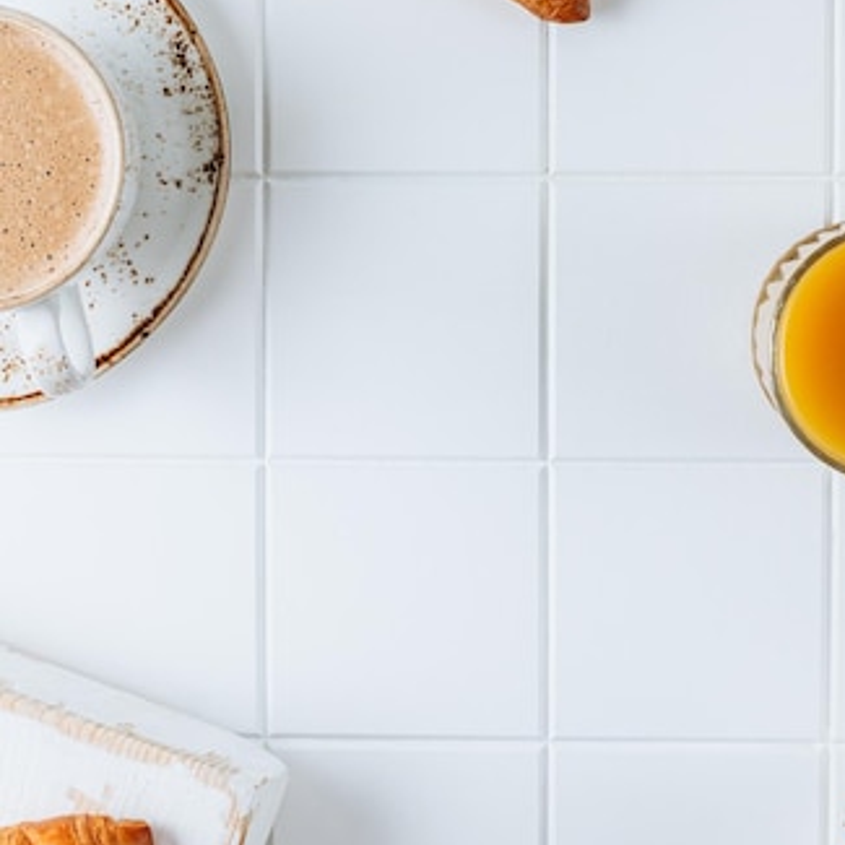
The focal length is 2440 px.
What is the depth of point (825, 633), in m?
0.82
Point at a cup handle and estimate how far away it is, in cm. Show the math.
Position in the image: (55, 341)
Endpoints: (53, 292), (61, 393)
Size in the image = √((61 − 53)² + (393 − 292)²) = 101 px
True size ≈ 3.2 cm
Depth = focal length × true size / size in the image = 2440 × 3.2 / 101 = 77.3 cm
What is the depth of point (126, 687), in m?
0.83
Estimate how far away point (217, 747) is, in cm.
81.7
